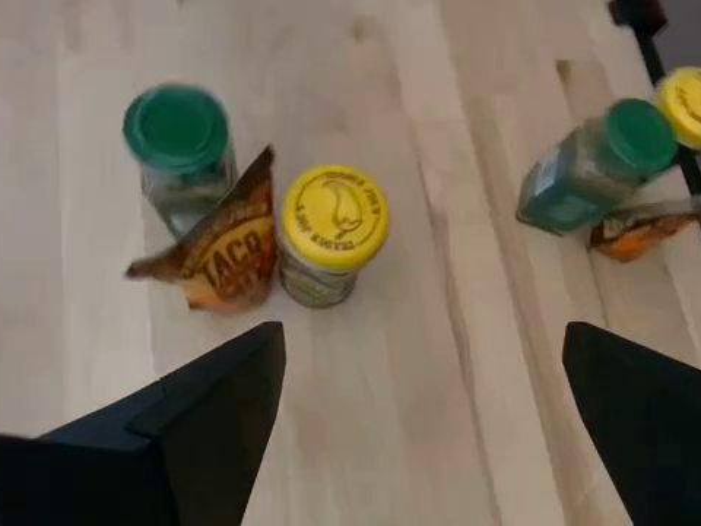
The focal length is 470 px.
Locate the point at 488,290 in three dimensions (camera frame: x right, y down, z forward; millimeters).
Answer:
(97, 19, 326)

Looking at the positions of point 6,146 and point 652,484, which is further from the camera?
point 6,146

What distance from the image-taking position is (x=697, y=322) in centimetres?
34.4

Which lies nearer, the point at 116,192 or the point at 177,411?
the point at 177,411

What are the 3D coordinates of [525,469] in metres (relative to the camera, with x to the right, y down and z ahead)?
(0.112, 0.133, 0.295)

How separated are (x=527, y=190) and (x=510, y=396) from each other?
0.476ft

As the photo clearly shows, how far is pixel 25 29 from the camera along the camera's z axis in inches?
13.02

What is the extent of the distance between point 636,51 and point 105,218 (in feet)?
1.49

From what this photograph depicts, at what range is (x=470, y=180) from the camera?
34.9 centimetres

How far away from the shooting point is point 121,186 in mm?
310

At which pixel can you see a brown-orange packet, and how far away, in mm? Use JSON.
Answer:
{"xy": [218, 249], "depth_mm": 215}

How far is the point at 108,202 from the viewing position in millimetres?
307

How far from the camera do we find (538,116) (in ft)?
1.23

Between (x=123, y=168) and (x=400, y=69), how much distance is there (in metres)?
0.21

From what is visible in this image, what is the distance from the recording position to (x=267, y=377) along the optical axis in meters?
0.09

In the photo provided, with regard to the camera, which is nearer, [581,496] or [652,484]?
[652,484]

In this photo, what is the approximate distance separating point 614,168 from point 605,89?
0.18 m

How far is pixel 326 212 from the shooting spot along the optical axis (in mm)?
209
